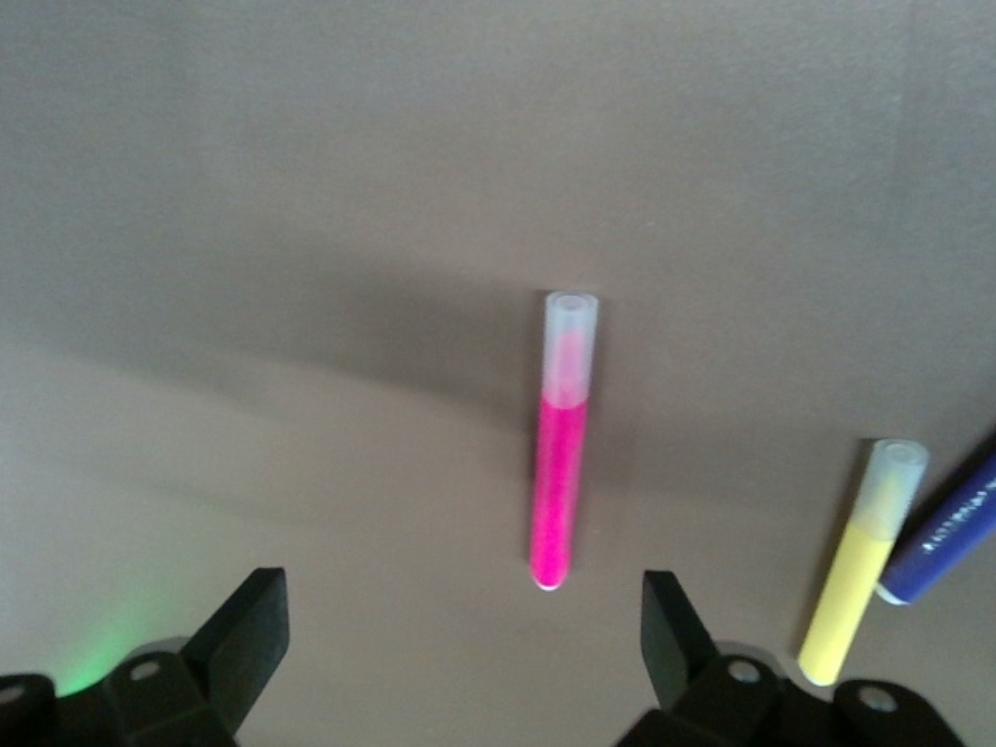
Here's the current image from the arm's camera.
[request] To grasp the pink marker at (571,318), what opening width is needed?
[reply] 0.016 meters
